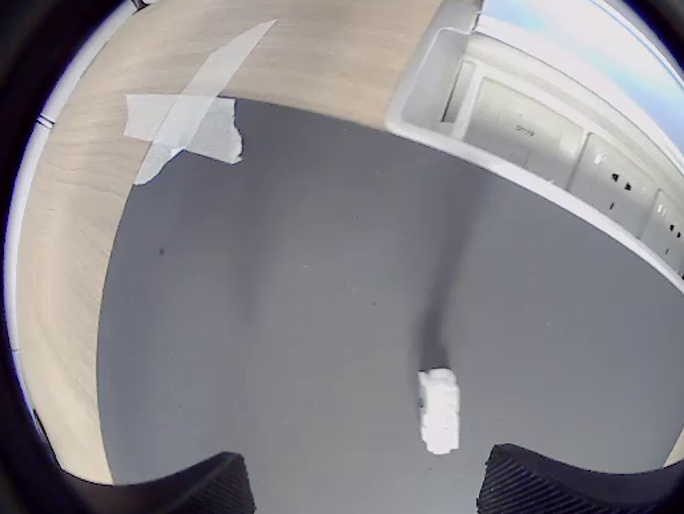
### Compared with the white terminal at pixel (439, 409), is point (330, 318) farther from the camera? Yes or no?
yes

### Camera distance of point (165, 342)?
0.144 meters

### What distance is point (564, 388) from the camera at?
0.120 meters

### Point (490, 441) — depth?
0.122 meters

